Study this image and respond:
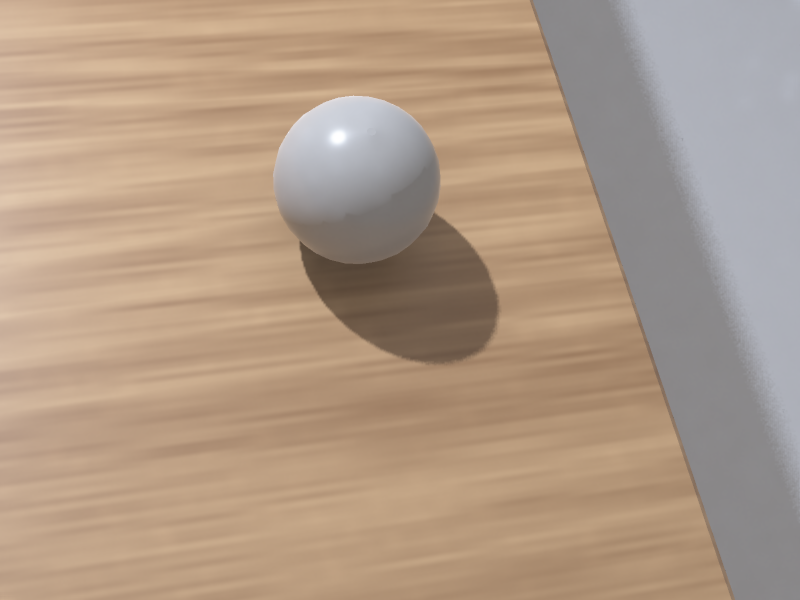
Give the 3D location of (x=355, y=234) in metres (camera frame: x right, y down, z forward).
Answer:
(-0.011, -0.016, 0.383)

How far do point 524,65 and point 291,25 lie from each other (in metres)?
0.069

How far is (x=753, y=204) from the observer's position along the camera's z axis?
1.286 meters

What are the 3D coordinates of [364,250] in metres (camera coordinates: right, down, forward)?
(-0.009, -0.012, 0.388)

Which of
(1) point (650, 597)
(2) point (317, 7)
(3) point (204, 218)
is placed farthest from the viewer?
(2) point (317, 7)

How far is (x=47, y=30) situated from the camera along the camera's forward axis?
430 mm

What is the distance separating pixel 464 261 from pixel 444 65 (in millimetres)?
66

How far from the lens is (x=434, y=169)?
1.280 feet

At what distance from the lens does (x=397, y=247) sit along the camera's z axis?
0.392 m

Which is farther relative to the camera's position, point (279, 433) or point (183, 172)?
point (183, 172)

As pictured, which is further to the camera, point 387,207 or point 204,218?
point 204,218

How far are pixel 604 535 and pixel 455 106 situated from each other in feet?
0.433

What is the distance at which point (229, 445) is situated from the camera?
14.93 inches

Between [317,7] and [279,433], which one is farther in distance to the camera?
[317,7]

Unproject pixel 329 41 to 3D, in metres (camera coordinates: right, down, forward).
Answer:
(-0.020, -0.074, 0.446)

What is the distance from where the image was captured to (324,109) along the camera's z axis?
0.388 meters

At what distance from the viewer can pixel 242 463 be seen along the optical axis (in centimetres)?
37.8

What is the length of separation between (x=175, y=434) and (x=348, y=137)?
84 millimetres

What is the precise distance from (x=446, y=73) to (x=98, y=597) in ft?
0.599

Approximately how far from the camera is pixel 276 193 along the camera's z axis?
1.290 ft

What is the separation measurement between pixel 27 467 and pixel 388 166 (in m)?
0.112

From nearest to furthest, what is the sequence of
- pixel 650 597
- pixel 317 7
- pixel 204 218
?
pixel 650 597
pixel 204 218
pixel 317 7

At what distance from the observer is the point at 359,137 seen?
379 millimetres
